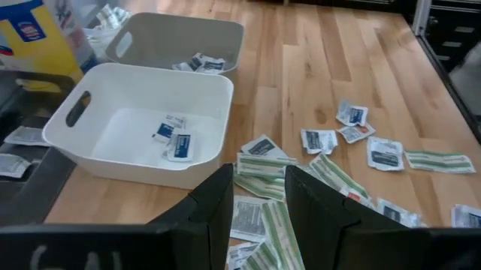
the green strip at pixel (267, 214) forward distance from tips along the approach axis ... 14 cm
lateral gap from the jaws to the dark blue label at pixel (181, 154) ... 9 cm left
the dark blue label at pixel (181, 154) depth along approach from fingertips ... 21 cm
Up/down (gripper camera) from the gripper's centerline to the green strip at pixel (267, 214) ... down
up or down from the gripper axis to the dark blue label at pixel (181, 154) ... down
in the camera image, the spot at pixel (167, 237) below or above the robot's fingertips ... below
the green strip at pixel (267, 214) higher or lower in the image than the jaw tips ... lower
